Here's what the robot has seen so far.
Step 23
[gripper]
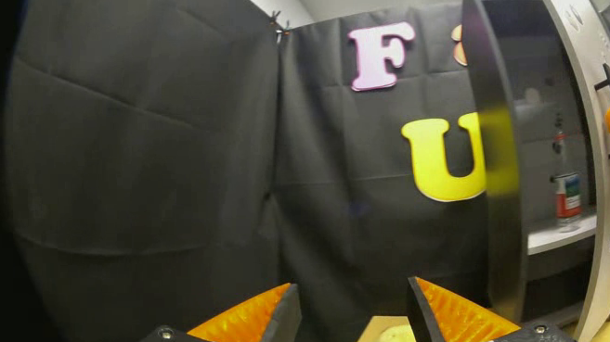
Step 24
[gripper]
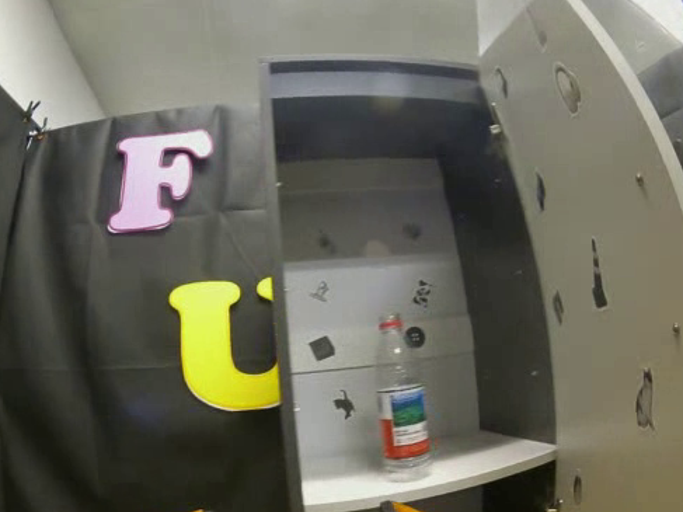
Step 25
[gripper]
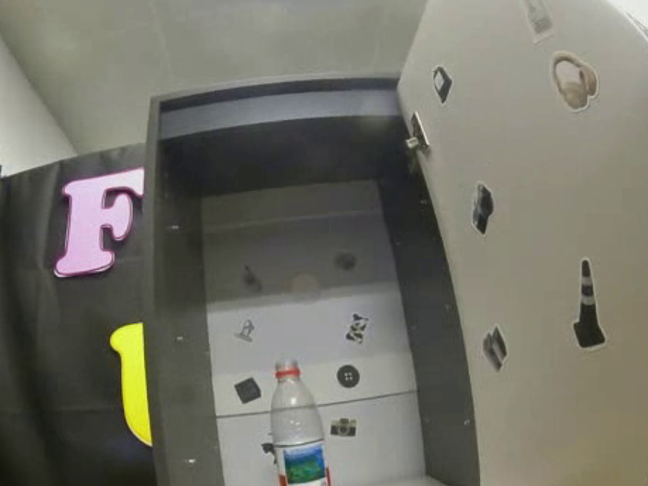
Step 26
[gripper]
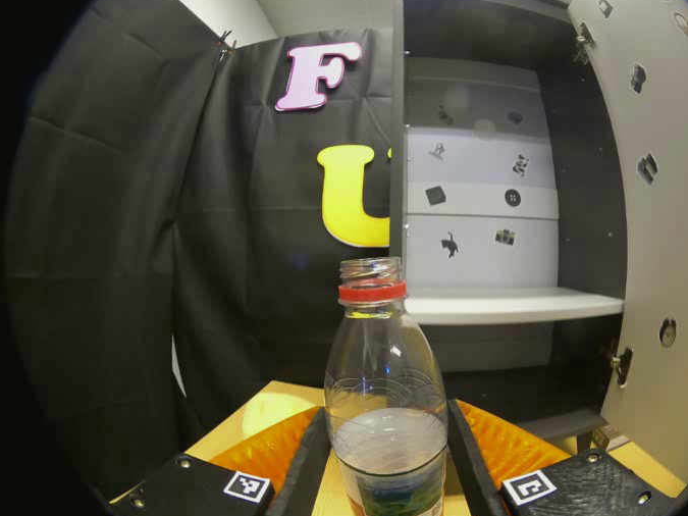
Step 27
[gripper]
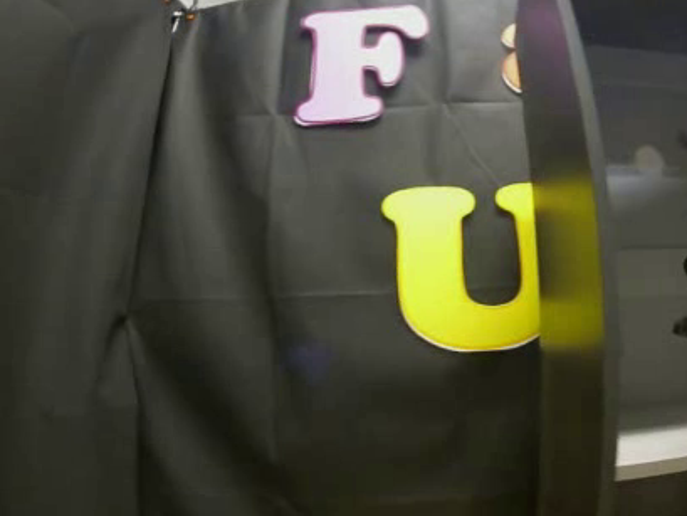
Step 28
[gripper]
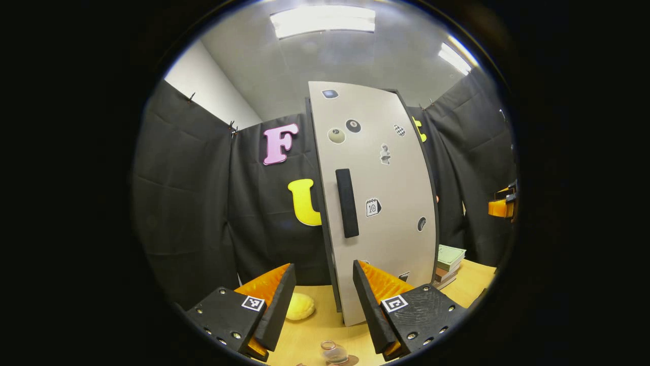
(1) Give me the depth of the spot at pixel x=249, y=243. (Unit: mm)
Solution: 980
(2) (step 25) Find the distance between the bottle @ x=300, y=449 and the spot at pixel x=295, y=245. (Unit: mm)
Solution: 496
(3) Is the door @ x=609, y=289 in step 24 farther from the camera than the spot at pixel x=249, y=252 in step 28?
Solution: No.
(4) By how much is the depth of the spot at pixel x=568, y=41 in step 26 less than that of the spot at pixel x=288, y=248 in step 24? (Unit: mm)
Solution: 471
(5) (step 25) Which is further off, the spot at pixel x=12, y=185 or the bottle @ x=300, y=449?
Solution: spot at pixel x=12, y=185
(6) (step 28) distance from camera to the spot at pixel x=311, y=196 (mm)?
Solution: 997
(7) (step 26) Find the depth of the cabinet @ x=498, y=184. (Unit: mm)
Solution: 662
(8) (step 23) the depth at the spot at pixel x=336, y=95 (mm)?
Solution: 1149
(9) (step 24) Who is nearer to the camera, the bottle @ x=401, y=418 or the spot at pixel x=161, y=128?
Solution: bottle @ x=401, y=418
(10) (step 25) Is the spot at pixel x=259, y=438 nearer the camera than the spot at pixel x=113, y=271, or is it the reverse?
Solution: spot at pixel x=259, y=438
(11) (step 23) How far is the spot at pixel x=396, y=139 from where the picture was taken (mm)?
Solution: 1012
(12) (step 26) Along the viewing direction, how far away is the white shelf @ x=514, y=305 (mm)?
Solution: 396
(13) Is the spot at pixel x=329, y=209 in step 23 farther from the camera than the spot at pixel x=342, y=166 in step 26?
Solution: Yes.
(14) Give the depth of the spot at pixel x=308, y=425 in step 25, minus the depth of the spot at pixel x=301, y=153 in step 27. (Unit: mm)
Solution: -556
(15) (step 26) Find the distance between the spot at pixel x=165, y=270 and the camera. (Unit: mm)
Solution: 991
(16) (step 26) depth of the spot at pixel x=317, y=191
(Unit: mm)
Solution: 899
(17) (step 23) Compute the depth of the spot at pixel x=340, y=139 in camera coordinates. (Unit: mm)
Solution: 1109
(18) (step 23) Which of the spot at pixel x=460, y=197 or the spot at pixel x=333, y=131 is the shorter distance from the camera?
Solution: spot at pixel x=460, y=197
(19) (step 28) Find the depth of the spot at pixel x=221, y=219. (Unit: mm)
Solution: 1009
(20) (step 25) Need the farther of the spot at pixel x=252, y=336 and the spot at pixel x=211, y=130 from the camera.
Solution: spot at pixel x=252, y=336
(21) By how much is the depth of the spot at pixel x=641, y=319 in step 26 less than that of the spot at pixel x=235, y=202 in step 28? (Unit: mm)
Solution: 780
